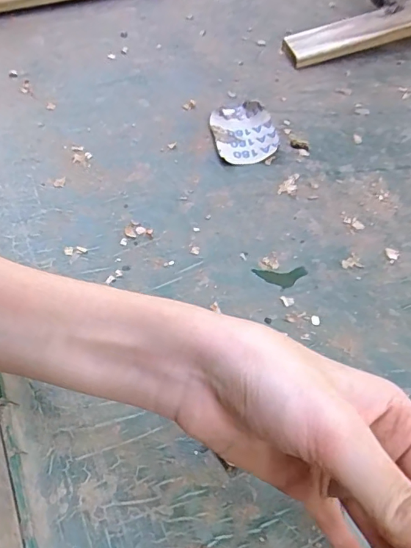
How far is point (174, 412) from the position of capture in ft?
0.582

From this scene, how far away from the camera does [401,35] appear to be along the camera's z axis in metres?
0.577

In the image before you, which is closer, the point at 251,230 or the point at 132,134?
the point at 251,230

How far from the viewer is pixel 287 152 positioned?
1.496 feet

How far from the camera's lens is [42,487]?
229 mm

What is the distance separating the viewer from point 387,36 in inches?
22.78

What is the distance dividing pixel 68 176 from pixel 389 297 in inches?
11.80

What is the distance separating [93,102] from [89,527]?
45.2 cm

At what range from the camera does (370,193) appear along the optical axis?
1.351 feet

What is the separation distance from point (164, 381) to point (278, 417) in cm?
5.0

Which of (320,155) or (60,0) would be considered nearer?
(320,155)

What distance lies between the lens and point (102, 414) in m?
0.267

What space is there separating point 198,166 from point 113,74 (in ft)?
0.709

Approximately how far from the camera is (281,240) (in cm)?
37.6

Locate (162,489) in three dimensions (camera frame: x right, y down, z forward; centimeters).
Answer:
(-2.3, 11.6, 24.3)

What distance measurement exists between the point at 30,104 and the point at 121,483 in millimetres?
452

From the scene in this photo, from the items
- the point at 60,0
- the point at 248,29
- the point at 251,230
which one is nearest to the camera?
the point at 251,230

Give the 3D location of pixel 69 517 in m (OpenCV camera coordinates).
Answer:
(-0.068, 0.122, 0.222)

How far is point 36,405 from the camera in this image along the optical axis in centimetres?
26.4

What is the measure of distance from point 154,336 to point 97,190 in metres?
0.273

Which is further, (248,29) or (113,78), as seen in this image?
(248,29)

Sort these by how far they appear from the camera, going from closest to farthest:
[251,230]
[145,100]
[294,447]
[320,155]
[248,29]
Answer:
[294,447]
[251,230]
[320,155]
[145,100]
[248,29]

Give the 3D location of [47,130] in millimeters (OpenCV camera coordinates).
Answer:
(-171, -155, 492)
